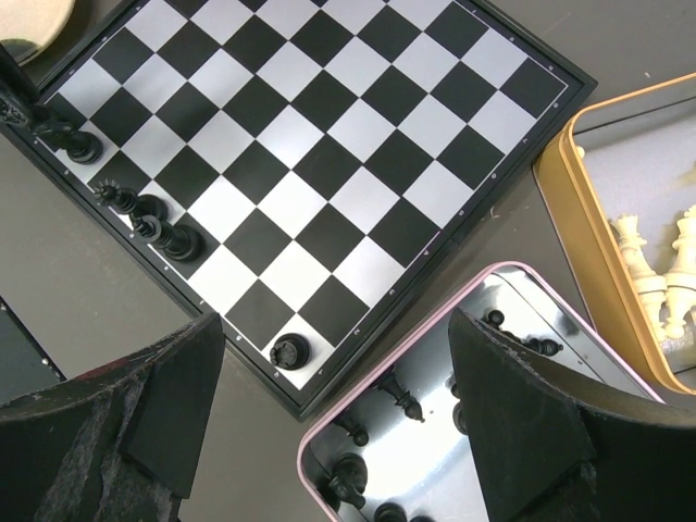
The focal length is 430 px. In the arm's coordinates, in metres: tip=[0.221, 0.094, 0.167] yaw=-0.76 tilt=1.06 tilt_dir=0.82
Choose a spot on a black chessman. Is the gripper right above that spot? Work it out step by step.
Black chessman: pixel (179, 241)
Going straight down, the gripper lands at: (344, 332)
Error right in the picture: about -0.105 m
Error up in the picture: about 0.056 m
Picture right, in the arm's axes = (cos(yaw), sin(yaw)) = (cos(-0.76), sin(-0.76)) = (0.725, -0.689)
Picture up, in the arm's axes = (-sin(yaw), cos(yaw)) = (0.689, 0.725)
Move = error right * picture right + error up * picture up = -0.105 * (0.725, -0.689) + 0.056 * (0.689, 0.725) = (-0.038, 0.113) m
Target = tip + move = (0.221, 0.094) + (-0.038, 0.113) = (0.183, 0.207) m
Distance to move = sqrt((-0.038)^2 + 0.113^2) = 0.119 m
Lined up (within 0.02 m)? 0.119 >= 0.02, so no
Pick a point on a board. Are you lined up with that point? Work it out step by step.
Board: pixel (332, 138)
Going straight down, the gripper lands at: (344, 332)
Error right in the picture: about -0.009 m
Error up in the picture: about 0.136 m
Picture right, in the arm's axes = (cos(yaw), sin(yaw)) = (cos(-0.76), sin(-0.76)) = (0.725, -0.689)
Picture up, in the arm's axes = (-sin(yaw), cos(yaw)) = (0.689, 0.725)
Move = error right * picture right + error up * picture up = -0.009 * (0.725, -0.689) + 0.136 * (0.689, 0.725) = (0.087, 0.105) m
Target = tip + move = (0.221, 0.094) + (0.087, 0.105) = (0.308, 0.199) m
Distance to move = sqrt(0.087^2 + 0.105^2) = 0.136 m
Lined up (within 0.02 m)? 0.136 >= 0.02, so no
